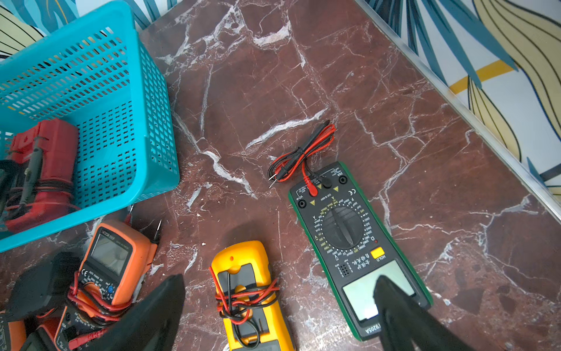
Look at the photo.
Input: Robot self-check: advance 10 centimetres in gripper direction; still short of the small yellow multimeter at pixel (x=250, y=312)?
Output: no
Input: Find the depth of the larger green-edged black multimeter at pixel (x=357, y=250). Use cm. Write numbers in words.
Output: twenty-two centimetres
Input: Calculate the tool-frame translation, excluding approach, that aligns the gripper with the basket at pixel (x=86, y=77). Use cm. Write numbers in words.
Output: left by thirty-two centimetres and up by seven centimetres
